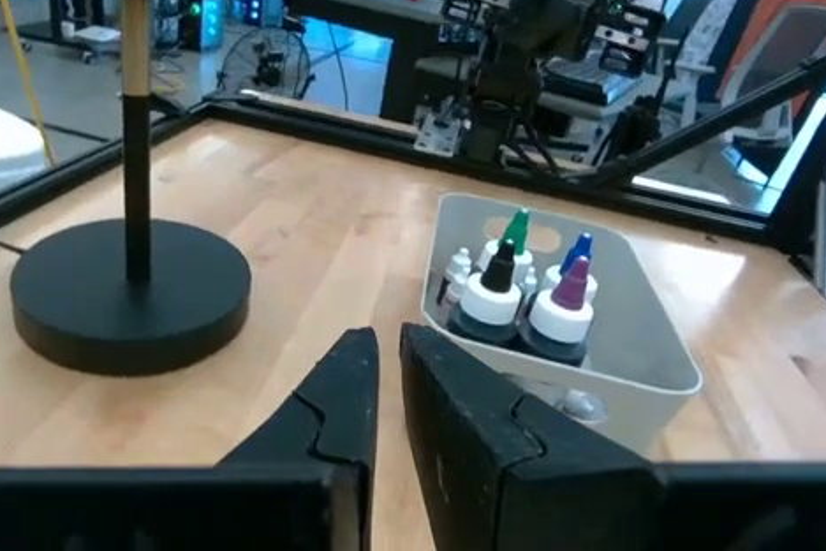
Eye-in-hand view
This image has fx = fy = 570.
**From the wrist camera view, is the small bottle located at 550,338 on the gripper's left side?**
no

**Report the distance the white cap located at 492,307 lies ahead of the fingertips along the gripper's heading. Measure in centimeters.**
about 15.1 centimeters

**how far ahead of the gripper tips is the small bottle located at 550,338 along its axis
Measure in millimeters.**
about 149 millimeters

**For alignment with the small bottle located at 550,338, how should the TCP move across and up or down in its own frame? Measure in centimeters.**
right 9.7 centimeters, down 8.5 centimeters

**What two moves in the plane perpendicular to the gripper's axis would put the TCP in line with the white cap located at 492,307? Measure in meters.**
right 0.067 meters, down 0.069 meters

